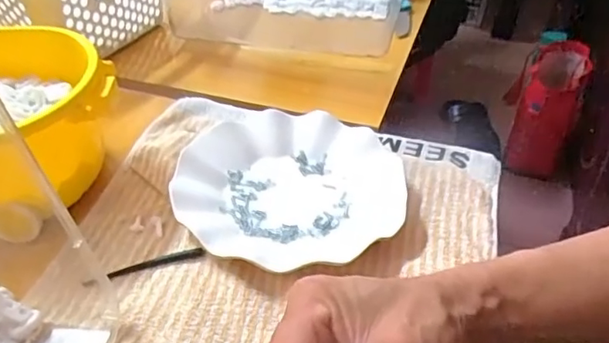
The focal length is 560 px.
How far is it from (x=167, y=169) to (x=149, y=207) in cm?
4.8

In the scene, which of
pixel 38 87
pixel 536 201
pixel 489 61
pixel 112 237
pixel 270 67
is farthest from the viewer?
pixel 489 61

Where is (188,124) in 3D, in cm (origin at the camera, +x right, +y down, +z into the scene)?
(-11.3, -4.6, 54.7)

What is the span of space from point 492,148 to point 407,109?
21.8 centimetres

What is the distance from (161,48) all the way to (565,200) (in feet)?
3.050

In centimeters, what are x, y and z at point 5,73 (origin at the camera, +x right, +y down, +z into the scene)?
(-26.1, -8.6, 48.7)

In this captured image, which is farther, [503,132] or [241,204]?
[503,132]

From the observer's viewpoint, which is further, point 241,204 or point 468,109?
point 468,109

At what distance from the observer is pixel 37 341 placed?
0.356 metres

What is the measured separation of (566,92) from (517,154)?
17.1 centimetres

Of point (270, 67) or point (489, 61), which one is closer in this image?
point (270, 67)

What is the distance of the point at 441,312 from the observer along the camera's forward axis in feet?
0.892

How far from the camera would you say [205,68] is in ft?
2.097

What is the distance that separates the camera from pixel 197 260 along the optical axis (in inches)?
16.19

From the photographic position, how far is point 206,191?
0.456 metres

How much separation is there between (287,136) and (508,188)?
879mm

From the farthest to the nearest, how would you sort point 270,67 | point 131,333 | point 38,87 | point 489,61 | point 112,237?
1. point 489,61
2. point 270,67
3. point 38,87
4. point 112,237
5. point 131,333

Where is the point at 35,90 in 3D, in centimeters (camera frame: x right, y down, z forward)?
(-22.8, -6.8, 47.1)

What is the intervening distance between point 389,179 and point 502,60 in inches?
54.12

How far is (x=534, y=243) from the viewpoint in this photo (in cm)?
123.5

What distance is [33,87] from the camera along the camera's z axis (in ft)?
1.551

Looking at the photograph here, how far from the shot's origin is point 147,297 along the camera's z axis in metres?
0.385

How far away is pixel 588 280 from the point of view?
32.2cm
